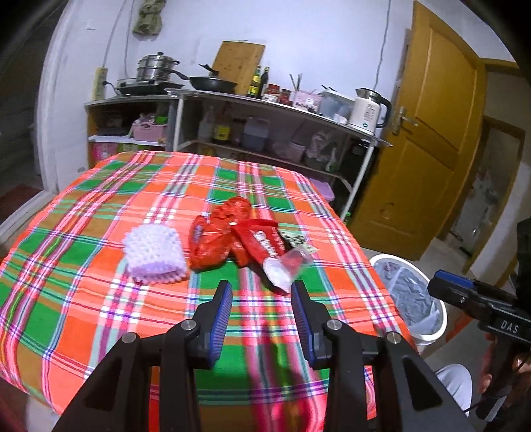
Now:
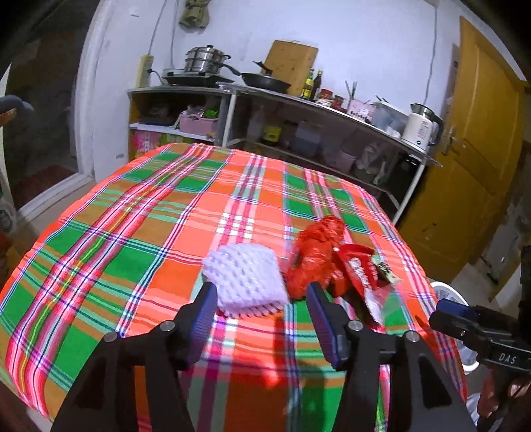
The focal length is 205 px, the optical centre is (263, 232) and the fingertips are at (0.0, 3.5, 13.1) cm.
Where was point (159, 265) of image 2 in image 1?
[98, 251]
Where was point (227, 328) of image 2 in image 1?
[140, 292]
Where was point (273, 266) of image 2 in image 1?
[172, 240]
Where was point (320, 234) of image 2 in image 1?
[219, 212]
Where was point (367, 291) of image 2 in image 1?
[272, 260]
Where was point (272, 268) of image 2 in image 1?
[171, 242]
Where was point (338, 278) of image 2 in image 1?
[237, 249]
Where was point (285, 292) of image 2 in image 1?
[184, 261]
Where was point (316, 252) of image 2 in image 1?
[213, 227]
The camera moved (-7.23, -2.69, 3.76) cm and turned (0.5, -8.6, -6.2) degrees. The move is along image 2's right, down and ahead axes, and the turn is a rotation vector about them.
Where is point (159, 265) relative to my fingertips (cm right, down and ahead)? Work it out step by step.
Match in image 1: (98, 251)
Lens distortion: too large to triangulate
Depth ≈ 18.0 cm
Right of the camera ≈ -10.2 cm
Down from the camera ≈ 3.2 cm
Offset = (right, down, depth) − fingertips = (-10.2, 3.2, 18.0) − (0.0, 3.5, 13.1) = (-10.2, -0.3, 4.9) cm
Between the fingers? no
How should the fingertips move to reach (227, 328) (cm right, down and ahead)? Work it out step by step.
Match in image 1: (140, 292)
Lens distortion: too large to triangulate
Depth ≈ 14.8 cm
Right of the camera ≈ -2.8 cm
Down from the camera ≈ 7.6 cm
Offset = (right, down, depth) − fingertips = (-2.8, 7.6, 14.8) − (0.0, 3.5, 13.1) = (-2.8, 4.1, 1.7) cm
Between the fingers? no
